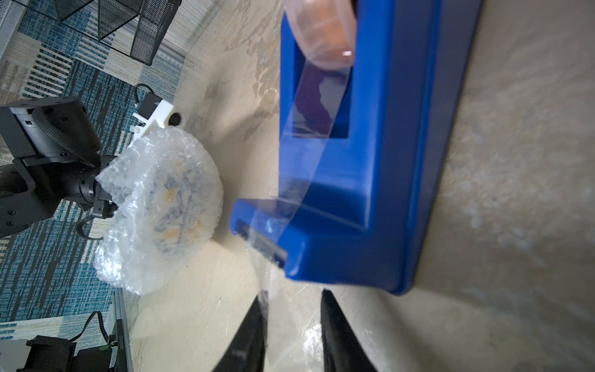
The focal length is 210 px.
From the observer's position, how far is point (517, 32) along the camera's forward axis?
86 millimetres

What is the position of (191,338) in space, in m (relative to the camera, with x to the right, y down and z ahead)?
(-0.113, 0.158, 0.230)

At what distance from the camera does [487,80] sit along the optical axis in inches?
3.52

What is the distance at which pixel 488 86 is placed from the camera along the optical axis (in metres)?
0.089

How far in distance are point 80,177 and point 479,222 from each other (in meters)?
0.379

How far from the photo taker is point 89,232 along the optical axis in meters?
0.638

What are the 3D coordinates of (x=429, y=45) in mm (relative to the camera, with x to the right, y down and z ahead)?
(45, -43, 69)

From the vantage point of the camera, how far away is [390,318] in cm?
9.6

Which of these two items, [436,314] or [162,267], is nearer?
[436,314]

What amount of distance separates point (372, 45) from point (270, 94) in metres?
0.177

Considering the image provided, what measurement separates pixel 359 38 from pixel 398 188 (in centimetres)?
4.7

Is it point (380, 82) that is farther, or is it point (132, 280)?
point (132, 280)

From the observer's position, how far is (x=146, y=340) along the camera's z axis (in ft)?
1.113

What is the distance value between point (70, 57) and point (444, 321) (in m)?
0.937

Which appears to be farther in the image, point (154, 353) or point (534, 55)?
point (154, 353)

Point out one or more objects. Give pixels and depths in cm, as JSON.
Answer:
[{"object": "bowl", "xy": [179, 200], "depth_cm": 17.6}, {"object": "tape dispenser", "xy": [386, 160], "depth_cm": 6.6}]

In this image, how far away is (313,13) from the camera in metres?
0.067

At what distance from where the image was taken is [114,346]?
17.10 inches
